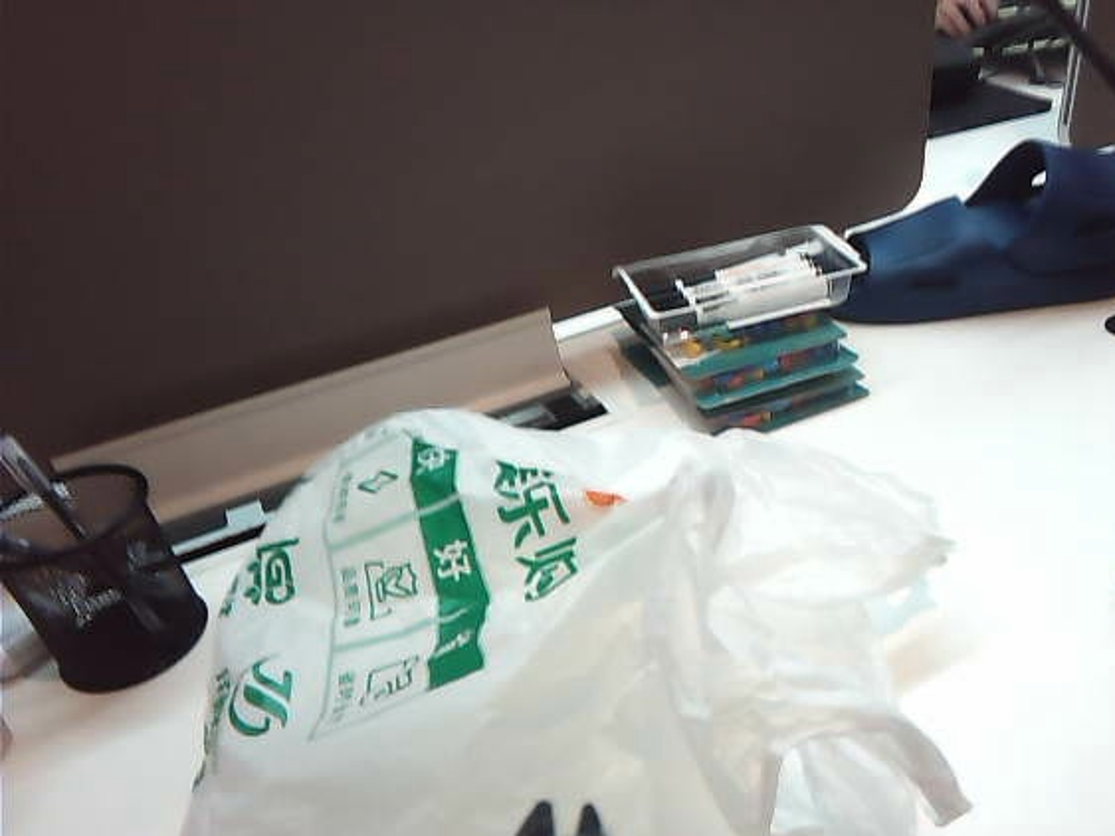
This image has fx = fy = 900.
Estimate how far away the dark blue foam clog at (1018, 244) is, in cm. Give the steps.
True size ≈ 13.1 cm
Edges: (1007, 154), (1026, 306)
Apparent size = sqrt((1026 - 1007)^2 + (306 - 154)^2) = 153 px
Depth = focal length * true size / apparent size = 900 * 13.1 / 153 = 77.1 cm
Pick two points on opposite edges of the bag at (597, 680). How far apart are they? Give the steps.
True size ≈ 28.9 cm
Edges: (212, 680), (884, 680)
Apparent size = 884 - 212 = 672 px
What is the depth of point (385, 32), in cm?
60.3
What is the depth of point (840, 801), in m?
0.36
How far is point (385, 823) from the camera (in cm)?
29.3
